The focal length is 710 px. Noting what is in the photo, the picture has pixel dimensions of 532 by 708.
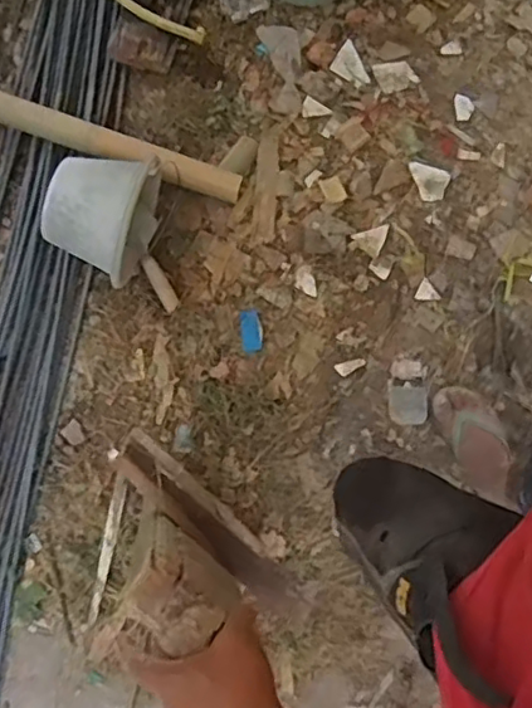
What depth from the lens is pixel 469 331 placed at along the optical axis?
57.57 inches

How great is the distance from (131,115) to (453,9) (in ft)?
2.59

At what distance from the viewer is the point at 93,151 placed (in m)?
1.44

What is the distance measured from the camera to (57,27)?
1.53 m

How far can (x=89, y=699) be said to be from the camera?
137.2 cm

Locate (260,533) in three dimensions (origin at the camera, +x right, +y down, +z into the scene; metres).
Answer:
(-0.007, 0.336, 1.393)

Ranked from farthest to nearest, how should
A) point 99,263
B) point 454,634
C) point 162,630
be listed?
point 99,263, point 162,630, point 454,634

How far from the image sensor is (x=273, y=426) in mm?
1427

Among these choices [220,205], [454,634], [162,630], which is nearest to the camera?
[454,634]

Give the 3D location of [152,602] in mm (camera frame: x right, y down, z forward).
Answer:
(-96, 211, 646)

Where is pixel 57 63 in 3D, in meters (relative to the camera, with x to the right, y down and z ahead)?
(-0.452, -0.629, 1.493)

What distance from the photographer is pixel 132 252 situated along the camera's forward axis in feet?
4.77

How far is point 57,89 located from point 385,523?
1199 mm

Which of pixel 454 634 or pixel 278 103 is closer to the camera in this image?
pixel 454 634

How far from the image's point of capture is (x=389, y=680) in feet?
4.46

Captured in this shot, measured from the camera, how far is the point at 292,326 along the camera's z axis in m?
1.47

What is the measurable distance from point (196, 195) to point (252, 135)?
194mm

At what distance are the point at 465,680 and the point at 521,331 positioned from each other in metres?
1.05

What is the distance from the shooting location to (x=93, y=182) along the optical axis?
133.4 centimetres

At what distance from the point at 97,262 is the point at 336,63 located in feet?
2.34

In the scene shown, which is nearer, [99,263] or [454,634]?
[454,634]

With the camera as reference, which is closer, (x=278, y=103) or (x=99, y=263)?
(x=99, y=263)

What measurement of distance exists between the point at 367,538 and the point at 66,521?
0.84 meters
